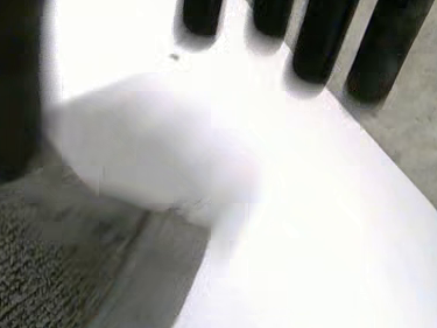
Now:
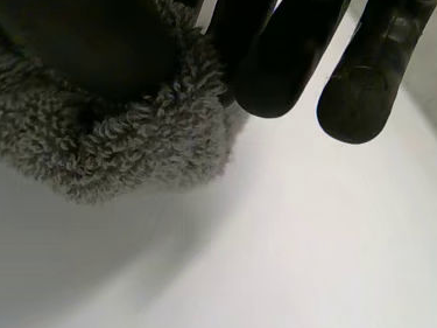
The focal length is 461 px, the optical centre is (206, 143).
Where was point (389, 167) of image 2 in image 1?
[247, 139]
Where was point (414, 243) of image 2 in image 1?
[274, 236]
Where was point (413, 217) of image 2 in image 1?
[278, 200]
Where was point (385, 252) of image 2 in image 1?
[215, 262]
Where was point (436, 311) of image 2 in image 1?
out of view
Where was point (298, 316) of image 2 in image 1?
out of view
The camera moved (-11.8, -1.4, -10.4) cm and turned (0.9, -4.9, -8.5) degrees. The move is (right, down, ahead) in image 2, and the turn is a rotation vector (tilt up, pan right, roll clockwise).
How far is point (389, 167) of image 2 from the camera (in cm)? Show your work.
Same point in image 1: (247, 139)
Lens distortion: small
Without the rotation = (247, 139) rotated by (-0.9, 4.9, 8.5) degrees = (287, 155)
Parallax in x = 287 - 389 = -102 px
Pixels from centre = 287 - 206 = 81 px
Depth = (focal length × move right - pixels from centre × move ahead) / parallax = (461 × (-11.8) - 81 × (-10.4)) / (-102) = (-5439.8 - (-842.4)) / (-102) = -4597.4 / (-102) = 45.1 cm
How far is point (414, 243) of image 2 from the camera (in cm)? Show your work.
Same point in image 1: (274, 236)
Lens distortion: small
Without the rotation = (274, 236) rotated by (-0.9, 4.9, 8.5) degrees = (300, 257)
Parallax in x = 300 - 414 = -114 px
Pixels from centre = 300 - 206 = 94 px
Depth = (focal length × move right - pixels from centre × move ahead) / parallax = (461 × (-11.8) - 94 × (-10.4)) / (-114) = (-5439.8 - (-977.6)) / (-114) = -4462.2 / (-114) = 39.1 cm
